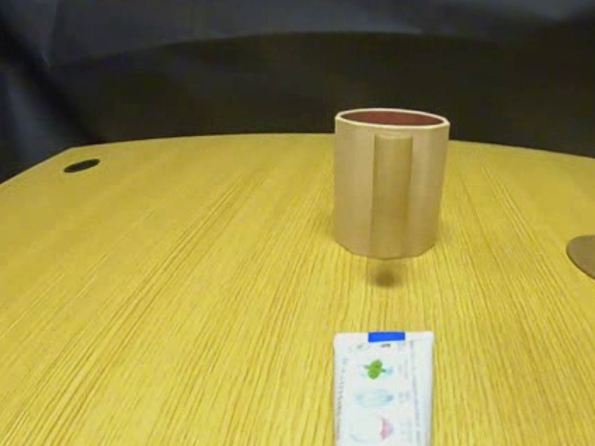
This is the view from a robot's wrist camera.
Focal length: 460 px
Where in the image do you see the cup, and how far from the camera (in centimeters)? (390, 183), 24.9 centimetres
